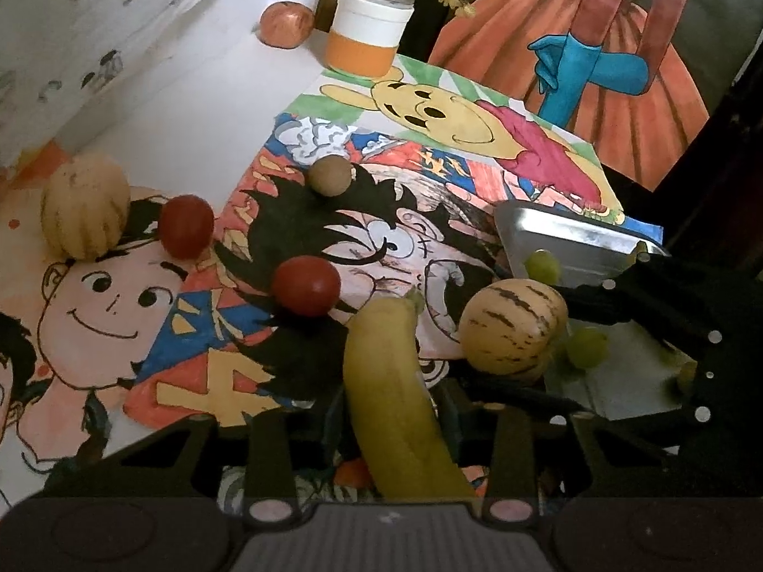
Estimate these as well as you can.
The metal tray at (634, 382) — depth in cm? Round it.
24 cm.
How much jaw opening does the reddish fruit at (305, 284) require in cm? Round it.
3 cm.
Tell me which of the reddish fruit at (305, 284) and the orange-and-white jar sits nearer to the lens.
The reddish fruit.
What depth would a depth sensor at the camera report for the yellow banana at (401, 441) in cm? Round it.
14 cm.
